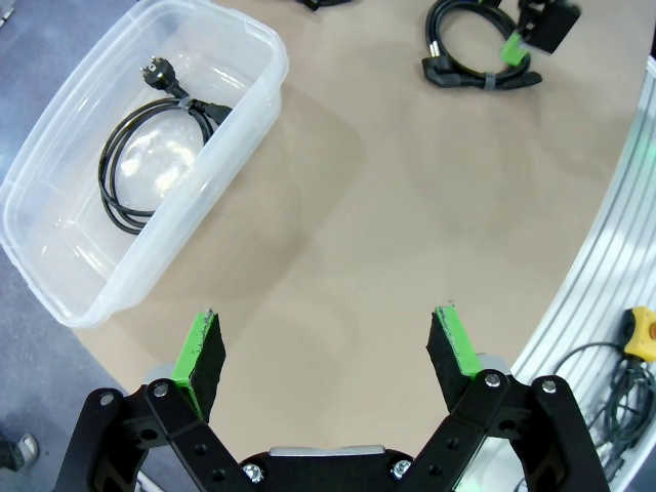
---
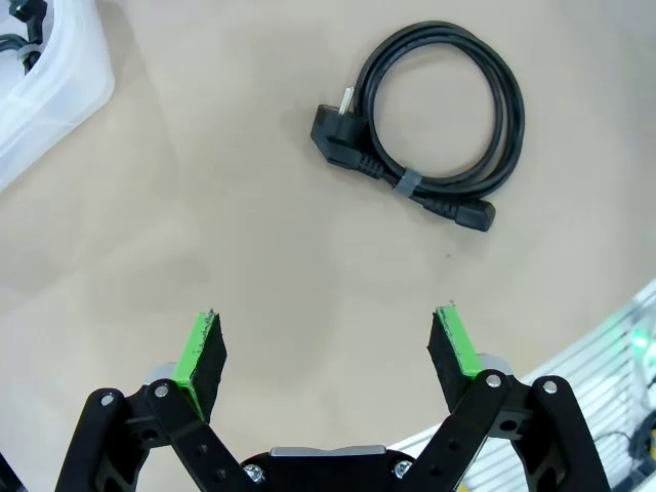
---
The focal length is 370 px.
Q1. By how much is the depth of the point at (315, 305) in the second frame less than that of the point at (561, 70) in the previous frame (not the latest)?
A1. 111 mm

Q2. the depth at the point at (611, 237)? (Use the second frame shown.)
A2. 299 mm

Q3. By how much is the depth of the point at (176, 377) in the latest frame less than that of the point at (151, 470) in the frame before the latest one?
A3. 1109 mm

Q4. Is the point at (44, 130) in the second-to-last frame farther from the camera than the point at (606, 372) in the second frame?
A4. No

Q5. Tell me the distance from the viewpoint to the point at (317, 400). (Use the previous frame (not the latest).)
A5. 374 mm

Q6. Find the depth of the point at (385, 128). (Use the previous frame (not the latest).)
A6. 399 mm

